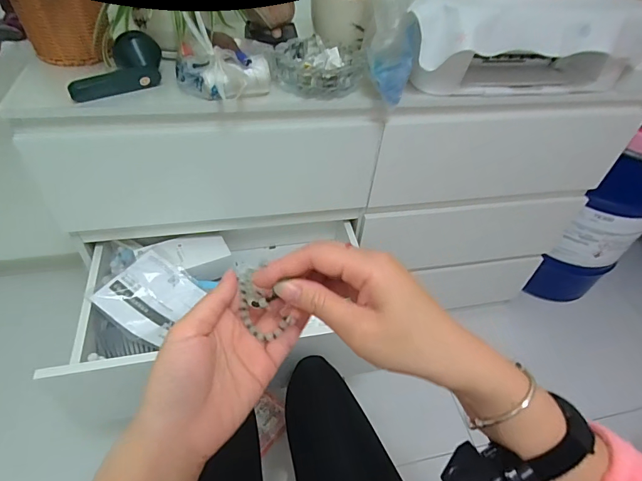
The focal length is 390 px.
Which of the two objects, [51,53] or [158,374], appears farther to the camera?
[51,53]

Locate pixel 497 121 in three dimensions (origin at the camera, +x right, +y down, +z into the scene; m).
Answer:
(0.470, -0.318, 1.047)

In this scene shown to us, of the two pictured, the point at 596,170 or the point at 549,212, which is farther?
the point at 549,212

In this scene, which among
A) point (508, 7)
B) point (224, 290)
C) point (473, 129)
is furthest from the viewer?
point (473, 129)

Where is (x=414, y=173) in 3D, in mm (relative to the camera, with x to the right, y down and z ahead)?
(293, -212, 1238)

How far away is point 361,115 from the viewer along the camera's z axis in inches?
28.28

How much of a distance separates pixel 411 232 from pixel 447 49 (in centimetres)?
80.3

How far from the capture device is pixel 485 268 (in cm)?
138.7

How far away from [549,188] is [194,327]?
3.589 feet

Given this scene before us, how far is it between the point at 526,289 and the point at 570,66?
787mm

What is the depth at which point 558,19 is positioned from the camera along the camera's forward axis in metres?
0.637

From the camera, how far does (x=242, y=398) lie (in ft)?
0.863

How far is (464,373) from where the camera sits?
0.229m

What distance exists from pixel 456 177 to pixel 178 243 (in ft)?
2.721

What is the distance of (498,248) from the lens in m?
1.311

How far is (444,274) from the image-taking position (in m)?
1.455

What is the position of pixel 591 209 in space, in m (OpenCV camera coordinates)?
(0.735, -0.084, 1.067)

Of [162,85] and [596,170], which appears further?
[596,170]

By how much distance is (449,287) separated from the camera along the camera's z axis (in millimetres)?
1464

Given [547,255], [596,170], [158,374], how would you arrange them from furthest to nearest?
[547,255] → [596,170] → [158,374]

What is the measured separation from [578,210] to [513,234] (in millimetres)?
204

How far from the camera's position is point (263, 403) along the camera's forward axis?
103.7 cm

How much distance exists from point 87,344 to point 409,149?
965mm
